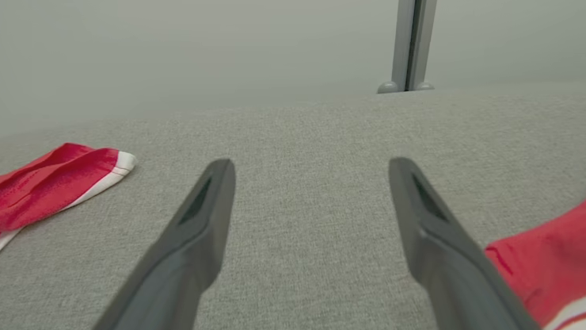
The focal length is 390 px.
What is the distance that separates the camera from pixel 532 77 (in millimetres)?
733

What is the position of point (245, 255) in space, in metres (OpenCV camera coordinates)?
(-0.027, 0.053, 0.233)

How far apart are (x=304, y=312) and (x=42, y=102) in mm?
727

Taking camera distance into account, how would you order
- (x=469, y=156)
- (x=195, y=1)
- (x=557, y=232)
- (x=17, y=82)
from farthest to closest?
(x=17, y=82) → (x=195, y=1) → (x=469, y=156) → (x=557, y=232)

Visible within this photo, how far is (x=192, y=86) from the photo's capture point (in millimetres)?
727

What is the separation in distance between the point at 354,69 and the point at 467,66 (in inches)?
8.66

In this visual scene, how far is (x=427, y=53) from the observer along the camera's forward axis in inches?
27.63

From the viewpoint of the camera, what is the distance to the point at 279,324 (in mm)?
197

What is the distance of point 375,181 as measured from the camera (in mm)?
278

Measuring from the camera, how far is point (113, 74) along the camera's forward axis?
70.4 centimetres

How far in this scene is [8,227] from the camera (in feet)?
0.85

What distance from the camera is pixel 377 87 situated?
0.75 metres

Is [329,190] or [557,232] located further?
[329,190]

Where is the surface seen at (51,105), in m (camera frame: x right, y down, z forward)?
(-0.442, -0.109, 0.733)

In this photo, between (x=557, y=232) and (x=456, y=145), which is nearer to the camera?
(x=557, y=232)

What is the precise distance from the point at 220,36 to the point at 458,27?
42.6 cm

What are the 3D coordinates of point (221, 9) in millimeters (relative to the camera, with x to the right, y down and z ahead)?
(-120, -262, 647)

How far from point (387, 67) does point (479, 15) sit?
0.611ft

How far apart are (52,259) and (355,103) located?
0.29 meters

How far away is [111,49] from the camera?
67.8cm

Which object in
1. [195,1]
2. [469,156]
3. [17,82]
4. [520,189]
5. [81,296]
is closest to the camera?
[81,296]

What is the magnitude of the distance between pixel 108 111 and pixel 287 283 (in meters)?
0.65

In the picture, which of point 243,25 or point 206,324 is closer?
point 206,324
